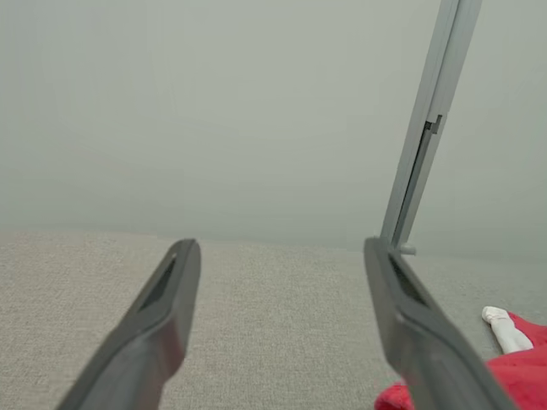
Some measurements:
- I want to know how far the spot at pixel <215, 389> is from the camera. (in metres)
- Roughly 0.29 m from the viewpoint.
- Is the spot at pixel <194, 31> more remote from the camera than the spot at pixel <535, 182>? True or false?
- false
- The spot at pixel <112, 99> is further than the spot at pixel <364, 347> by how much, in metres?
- The spot at pixel <112, 99> sits 0.37 m further back.
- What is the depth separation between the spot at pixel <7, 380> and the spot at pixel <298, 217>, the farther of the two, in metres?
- by 0.53 m
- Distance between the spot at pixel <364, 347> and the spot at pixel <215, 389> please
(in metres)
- Straight line: 0.13 m.
